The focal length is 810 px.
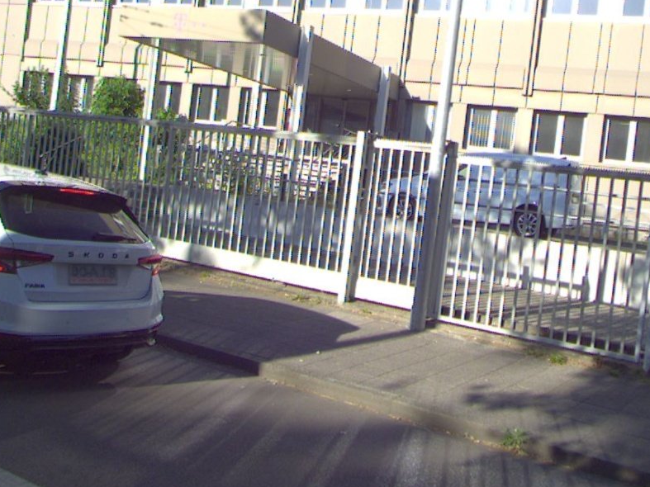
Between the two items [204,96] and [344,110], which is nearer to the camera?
[344,110]

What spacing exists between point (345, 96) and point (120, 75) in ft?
35.6

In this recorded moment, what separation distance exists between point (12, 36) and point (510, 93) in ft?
77.3

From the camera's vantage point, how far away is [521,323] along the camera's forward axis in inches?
406

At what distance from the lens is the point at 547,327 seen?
10.1 metres

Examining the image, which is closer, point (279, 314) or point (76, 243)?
point (76, 243)

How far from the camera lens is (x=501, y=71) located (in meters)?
27.8

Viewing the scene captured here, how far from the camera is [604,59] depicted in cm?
2647

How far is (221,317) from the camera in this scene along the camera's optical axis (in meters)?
8.80

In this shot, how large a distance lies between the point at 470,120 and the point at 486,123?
13.2 feet

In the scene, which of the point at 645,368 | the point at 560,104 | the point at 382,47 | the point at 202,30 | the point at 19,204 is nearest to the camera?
the point at 19,204

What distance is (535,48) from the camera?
27.3 meters

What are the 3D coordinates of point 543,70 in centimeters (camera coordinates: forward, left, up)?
(2727, -745, 568)

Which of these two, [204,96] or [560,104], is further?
[204,96]

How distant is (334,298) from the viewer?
10.2 metres

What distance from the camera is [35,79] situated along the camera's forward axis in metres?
31.2

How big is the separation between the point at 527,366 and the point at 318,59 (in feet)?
55.4

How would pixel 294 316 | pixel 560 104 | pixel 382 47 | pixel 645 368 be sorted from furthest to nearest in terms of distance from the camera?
pixel 382 47
pixel 560 104
pixel 294 316
pixel 645 368

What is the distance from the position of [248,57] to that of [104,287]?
18.4 meters

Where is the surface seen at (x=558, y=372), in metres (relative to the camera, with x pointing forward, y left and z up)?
(7.84, -2.25, -1.19)

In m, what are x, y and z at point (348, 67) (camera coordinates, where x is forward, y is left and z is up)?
(25.37, -0.75, 5.34)

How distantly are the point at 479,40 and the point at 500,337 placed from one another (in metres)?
21.4

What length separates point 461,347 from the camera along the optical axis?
842cm
